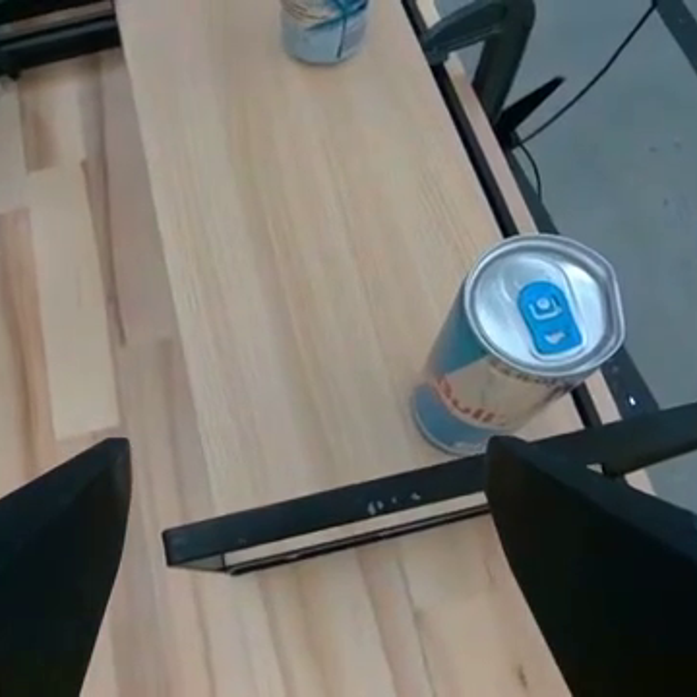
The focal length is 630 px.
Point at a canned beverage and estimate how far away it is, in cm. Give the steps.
Position in the image: (529, 335)
Edges: (459, 292), (561, 393)
Span in the image = sqrt((561 - 459)^2 + (393 - 292)^2) = 144 px
Real span: about 4.7 cm
Depth = focal length * real span / span in the image = 630 * 4.7 / 144 = 20.6 cm
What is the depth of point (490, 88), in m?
0.495
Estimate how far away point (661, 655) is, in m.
0.067
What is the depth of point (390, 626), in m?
0.341
